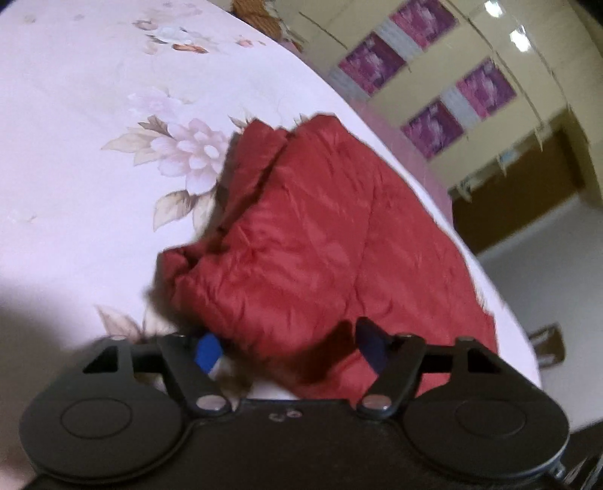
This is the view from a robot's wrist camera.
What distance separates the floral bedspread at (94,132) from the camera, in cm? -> 16.0
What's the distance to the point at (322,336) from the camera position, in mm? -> 132
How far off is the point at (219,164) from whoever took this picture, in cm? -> 22.6
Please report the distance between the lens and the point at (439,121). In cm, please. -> 204.0
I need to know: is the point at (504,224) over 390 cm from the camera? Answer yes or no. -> no
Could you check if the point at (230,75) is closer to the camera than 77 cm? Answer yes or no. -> yes
